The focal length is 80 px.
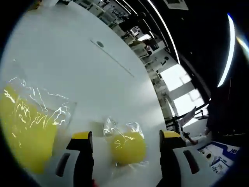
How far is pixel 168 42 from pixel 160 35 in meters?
0.948

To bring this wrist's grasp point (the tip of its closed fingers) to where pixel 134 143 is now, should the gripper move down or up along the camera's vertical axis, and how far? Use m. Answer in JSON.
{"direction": "down", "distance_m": 0.052}

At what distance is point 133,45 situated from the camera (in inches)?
83.28

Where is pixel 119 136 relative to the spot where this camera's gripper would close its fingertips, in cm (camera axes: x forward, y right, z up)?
(1.6, -1.0, -3.0)

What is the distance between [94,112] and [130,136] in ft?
0.277

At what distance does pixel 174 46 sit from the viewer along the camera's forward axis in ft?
12.025

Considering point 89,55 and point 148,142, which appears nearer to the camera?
point 89,55

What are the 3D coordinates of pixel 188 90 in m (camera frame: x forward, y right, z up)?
(3.873, 3.660, 0.197)

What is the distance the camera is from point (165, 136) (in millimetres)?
84

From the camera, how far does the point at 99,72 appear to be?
0.725 ft

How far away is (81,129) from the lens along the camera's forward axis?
0.113 meters

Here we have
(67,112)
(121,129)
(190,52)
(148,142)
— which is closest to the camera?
(67,112)

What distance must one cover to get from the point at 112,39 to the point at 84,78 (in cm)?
48.6

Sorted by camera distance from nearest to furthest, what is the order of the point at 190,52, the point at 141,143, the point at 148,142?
the point at 141,143
the point at 148,142
the point at 190,52

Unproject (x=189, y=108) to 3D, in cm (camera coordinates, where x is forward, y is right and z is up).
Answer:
(352.5, 348.9, -84.9)

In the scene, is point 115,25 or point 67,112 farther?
point 115,25

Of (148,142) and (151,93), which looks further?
(151,93)

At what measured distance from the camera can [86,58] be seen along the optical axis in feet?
0.646

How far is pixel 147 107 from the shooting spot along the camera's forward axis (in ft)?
1.385

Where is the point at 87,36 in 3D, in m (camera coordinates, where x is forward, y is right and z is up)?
(0.247, -0.157, 0.231)

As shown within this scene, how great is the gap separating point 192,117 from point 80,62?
3.884 ft

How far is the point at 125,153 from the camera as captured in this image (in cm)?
12.3

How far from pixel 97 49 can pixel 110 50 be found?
10.3cm

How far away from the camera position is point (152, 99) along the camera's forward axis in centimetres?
58.1

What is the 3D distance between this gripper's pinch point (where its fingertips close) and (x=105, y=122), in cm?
5.8

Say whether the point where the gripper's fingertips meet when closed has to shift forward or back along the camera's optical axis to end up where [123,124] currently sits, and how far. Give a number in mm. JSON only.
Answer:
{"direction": "forward", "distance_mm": 84}

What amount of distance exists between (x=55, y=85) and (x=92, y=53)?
0.573 ft
